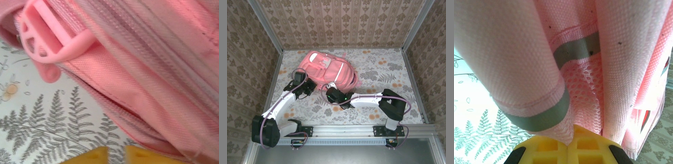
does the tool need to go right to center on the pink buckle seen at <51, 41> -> Nope
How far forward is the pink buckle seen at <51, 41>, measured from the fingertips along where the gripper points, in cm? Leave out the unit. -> 1.5
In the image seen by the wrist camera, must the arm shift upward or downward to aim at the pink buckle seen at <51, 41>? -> up
